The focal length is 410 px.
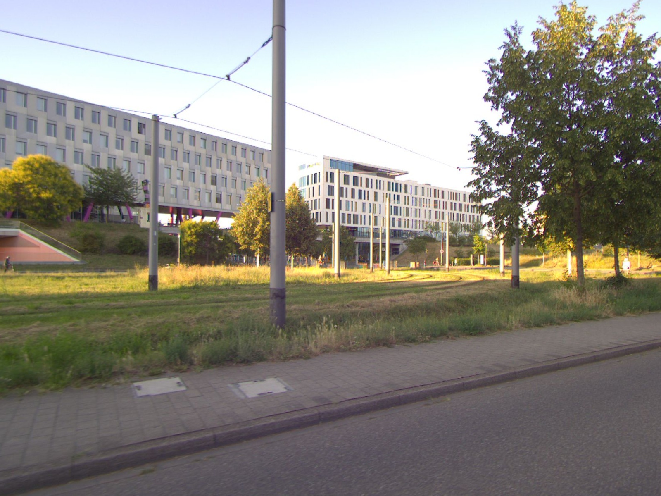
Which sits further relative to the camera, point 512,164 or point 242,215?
point 242,215

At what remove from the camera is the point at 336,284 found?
1559 cm

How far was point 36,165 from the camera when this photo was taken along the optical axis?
51366 mm

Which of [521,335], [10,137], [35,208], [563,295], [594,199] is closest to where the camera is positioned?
[521,335]

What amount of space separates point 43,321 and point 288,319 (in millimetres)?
4364

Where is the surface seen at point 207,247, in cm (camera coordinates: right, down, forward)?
(-1724, -1, 5650)

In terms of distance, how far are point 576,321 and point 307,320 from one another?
5915 millimetres

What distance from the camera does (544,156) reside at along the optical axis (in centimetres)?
1096

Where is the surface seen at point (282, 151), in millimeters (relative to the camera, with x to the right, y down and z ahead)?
(-987, -1913, 8391)

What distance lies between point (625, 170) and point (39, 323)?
14.6 meters

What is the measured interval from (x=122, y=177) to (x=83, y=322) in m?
63.0

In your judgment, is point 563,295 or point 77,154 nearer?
point 563,295

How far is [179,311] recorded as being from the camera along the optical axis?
8.07 metres

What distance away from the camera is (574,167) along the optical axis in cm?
1046

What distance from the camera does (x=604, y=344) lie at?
6.82 m

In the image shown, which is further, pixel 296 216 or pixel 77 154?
pixel 77 154

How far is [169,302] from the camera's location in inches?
370

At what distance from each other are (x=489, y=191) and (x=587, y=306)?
451 cm

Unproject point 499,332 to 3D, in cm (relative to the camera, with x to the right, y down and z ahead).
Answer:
(311, 150, 755)

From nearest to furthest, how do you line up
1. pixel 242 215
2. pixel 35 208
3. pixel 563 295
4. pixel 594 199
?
pixel 594 199 → pixel 563 295 → pixel 242 215 → pixel 35 208

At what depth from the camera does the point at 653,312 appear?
34.7 ft

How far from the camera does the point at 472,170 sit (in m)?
13.3

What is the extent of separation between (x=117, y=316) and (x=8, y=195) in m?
55.8
